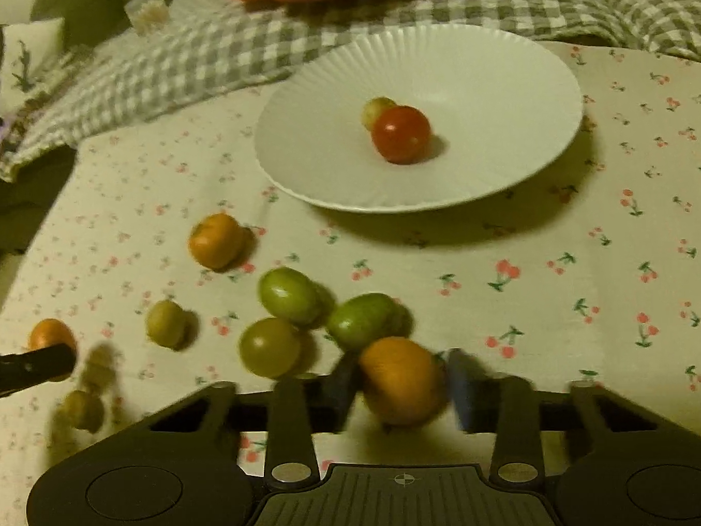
**Work out how far the red tomato @ (x=400, y=134) is from the small pale fruit @ (x=165, y=319). Report lengths in centimetres. Leave out the unit.**
17.6

**How far should the jaws open to grab the red tomato @ (x=400, y=134), in centimetres? Leave out the unit.**
3.5

